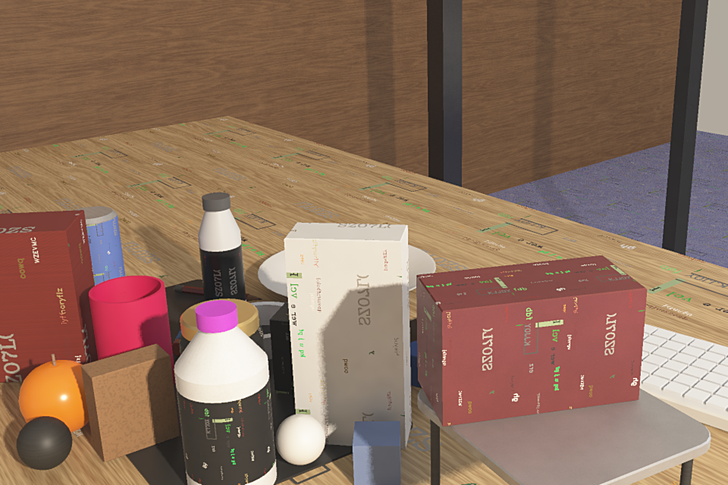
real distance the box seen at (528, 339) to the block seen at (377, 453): 0.188 metres.
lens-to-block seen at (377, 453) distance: 0.679 metres.
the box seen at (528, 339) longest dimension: 0.145 metres.
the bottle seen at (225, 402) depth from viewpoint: 0.641 metres.
